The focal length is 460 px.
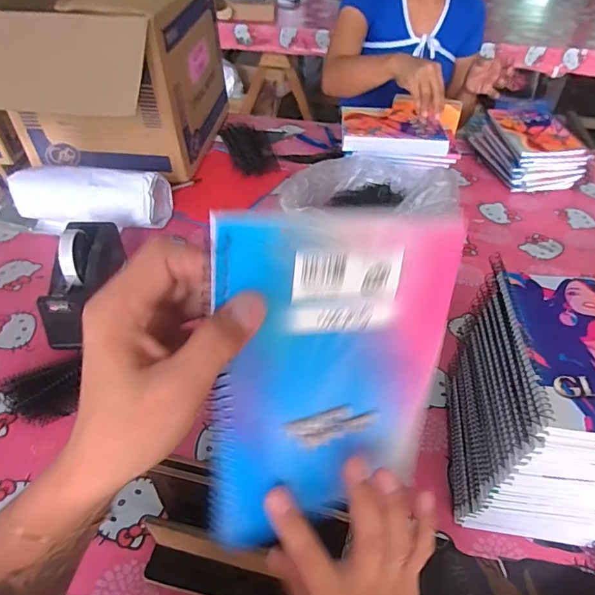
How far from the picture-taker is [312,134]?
1285 mm

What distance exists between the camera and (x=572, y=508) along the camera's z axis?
0.428 m

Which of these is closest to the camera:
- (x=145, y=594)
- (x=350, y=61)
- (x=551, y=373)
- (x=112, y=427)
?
(x=112, y=427)

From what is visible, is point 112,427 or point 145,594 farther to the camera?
point 145,594

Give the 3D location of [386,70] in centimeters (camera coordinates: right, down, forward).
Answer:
(19.4, -46.8, 107.2)

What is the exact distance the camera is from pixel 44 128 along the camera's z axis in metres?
1.031

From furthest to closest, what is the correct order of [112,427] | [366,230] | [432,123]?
1. [432,123]
2. [366,230]
3. [112,427]

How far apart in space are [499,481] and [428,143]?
70.5 centimetres

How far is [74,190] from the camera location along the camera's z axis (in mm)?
916

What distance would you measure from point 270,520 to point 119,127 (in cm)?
103.2

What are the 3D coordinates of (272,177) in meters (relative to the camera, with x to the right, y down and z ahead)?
(-0.052, -0.253, 1.091)

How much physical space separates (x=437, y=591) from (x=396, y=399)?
1.002ft

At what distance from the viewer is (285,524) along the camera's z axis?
0.256 m

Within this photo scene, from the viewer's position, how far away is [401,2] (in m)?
1.303

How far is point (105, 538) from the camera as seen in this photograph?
18.94 inches

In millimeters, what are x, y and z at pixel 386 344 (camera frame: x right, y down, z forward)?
(54, 30, 273)

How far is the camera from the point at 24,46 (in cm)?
93.7

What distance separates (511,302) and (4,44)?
963mm

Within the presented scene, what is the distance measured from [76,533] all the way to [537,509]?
420 millimetres

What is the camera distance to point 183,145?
1.039 m

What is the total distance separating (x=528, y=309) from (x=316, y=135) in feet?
3.113

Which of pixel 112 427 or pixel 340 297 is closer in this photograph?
pixel 112 427

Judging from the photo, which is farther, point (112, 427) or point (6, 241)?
point (6, 241)
